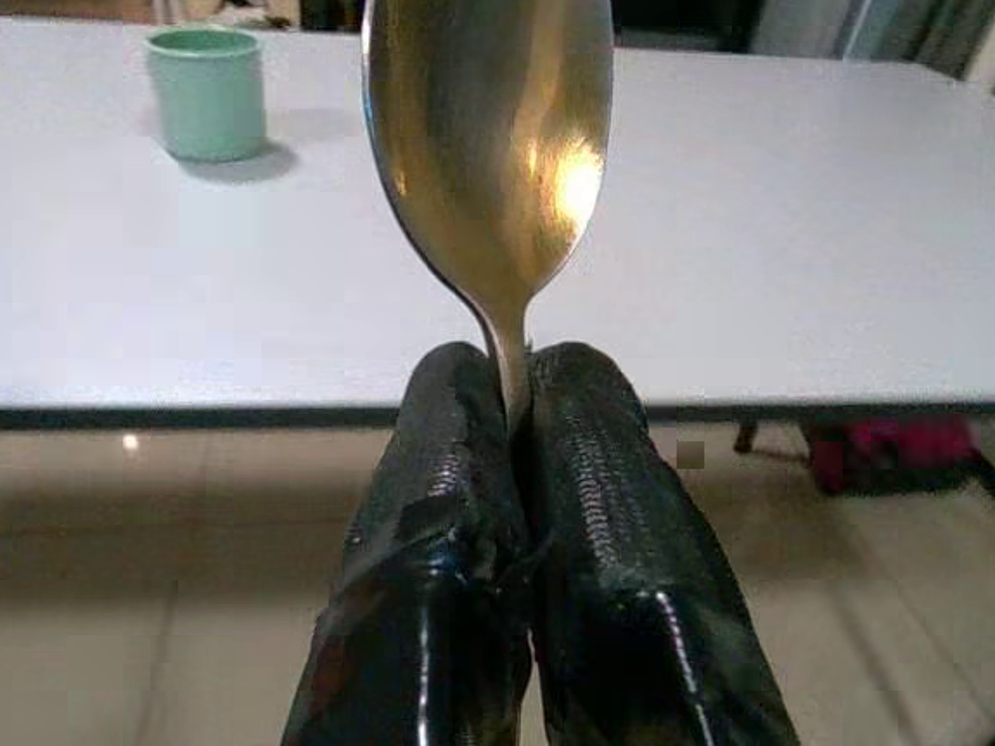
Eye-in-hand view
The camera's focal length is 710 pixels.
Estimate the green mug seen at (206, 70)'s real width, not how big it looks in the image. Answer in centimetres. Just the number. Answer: 7.5
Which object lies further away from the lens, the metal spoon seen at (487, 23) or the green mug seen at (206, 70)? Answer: green mug
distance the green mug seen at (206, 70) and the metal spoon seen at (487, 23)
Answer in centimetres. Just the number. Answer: 42.6
